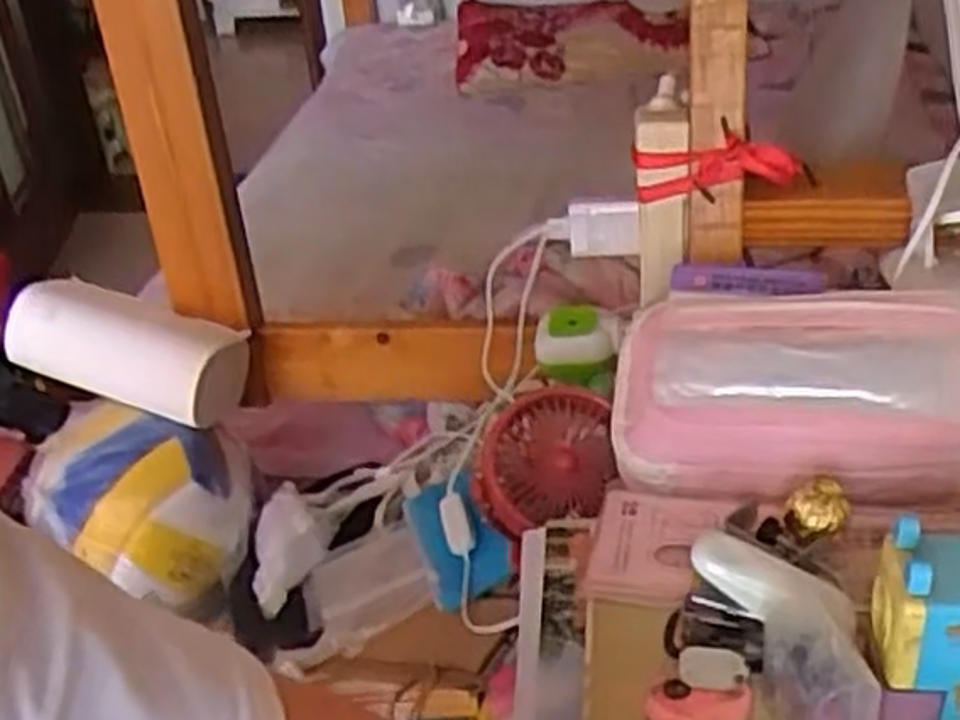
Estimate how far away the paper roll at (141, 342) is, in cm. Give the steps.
Opposite edges: (8, 310), (244, 387)
Physical size ≈ 22.0 cm
Size in the image = √((244 - 8)² + (387 - 310)²) = 248 px
Focal length ≈ 1120 px
Depth = focal length · physical size / size in the image = 1120 · 22.0 / 248 = 99.4 cm
